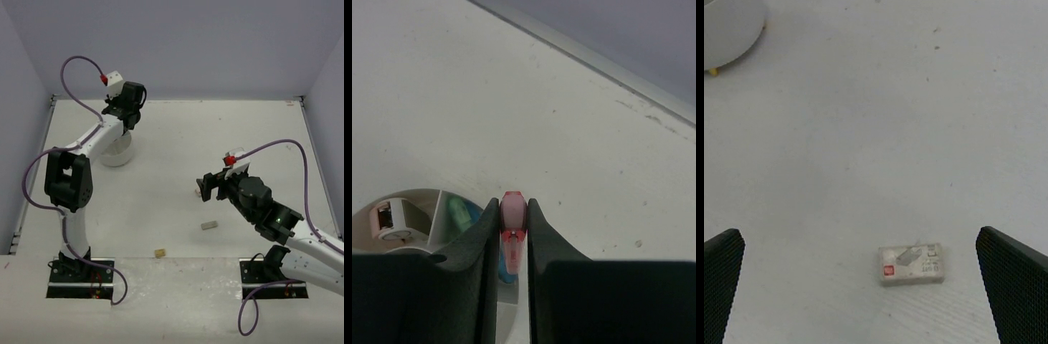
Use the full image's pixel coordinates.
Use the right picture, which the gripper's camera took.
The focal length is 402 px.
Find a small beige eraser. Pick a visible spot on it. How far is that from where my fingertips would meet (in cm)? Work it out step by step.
Where the fingertips would meet: pixel (858, 230), depth ~ 14.9 cm
Small beige eraser: pixel (910, 265), depth ~ 33.5 cm
Forward = object depth - fingertip depth = 33.5 - 14.9 = 18.6 cm
Right of the fingertips ~ 4.2 cm
Down from the fingertips ~ 5.1 cm
Distance = sqrt(forward**2 + right**2 + down**2) = sqrt(18.6**2 + 4.2**2 + 5.1**2) = 19.7 cm
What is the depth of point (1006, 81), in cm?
42.7
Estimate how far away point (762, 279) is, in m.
0.360
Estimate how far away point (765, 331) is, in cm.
33.9
